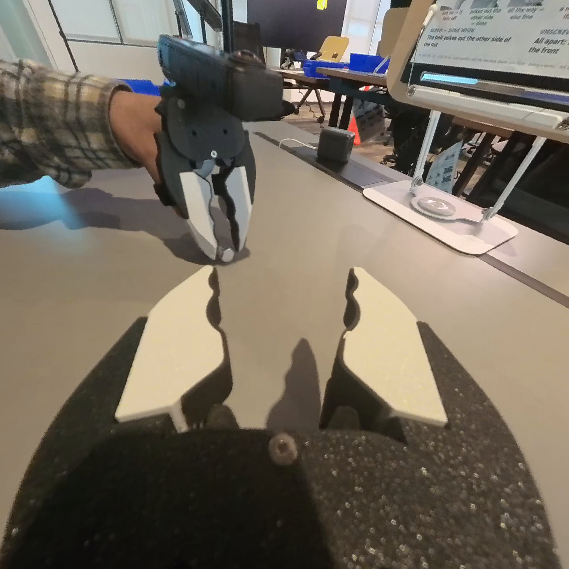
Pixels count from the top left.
* **camera proximity the spot at pixel (152, 191) vs the spot at pixel (519, 363):** The spot at pixel (519, 363)
* **measured depth of the spot at pixel (20, 65):** 21 cm
* **the spot at pixel (455, 155) camera depth:** 137 cm
* **the spot at pixel (375, 409) observed depth:** 6 cm
* **range to the spot at pixel (538, 369):** 22 cm
* **viewer distance to the spot at pixel (350, 119):** 362 cm
